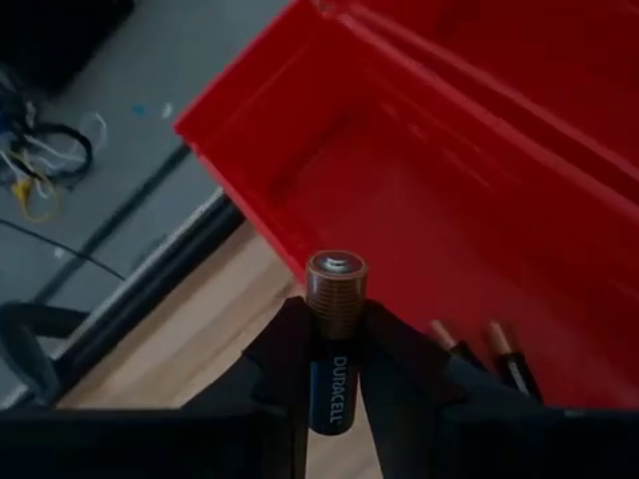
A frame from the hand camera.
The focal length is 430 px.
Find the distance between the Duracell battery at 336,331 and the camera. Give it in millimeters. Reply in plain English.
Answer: The distance between the lens and the Duracell battery at 336,331 is 98 mm.
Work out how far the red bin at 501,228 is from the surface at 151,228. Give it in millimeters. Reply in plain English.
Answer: Straight-line distance, the red bin at 501,228 to the surface at 151,228: 1461 mm.
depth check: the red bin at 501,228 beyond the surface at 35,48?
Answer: no
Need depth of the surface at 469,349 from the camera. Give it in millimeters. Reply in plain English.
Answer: The range from the camera to the surface at 469,349 is 227 mm.
